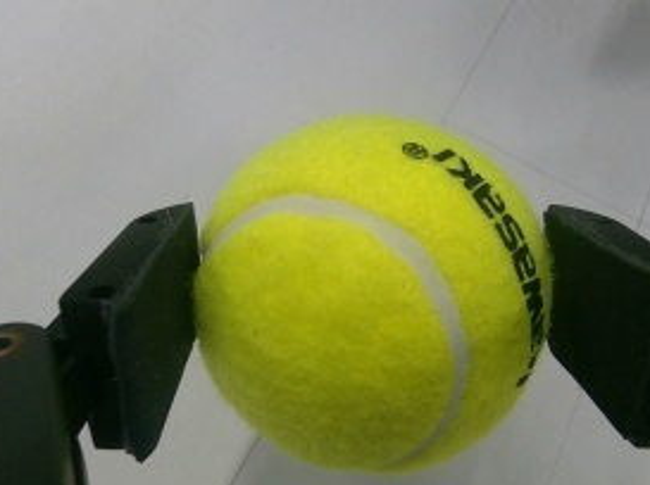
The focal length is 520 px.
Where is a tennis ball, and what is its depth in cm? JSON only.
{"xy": [372, 279], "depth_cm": 8.3}
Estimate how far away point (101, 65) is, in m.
0.215
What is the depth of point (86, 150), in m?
0.199
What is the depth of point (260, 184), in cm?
9.4
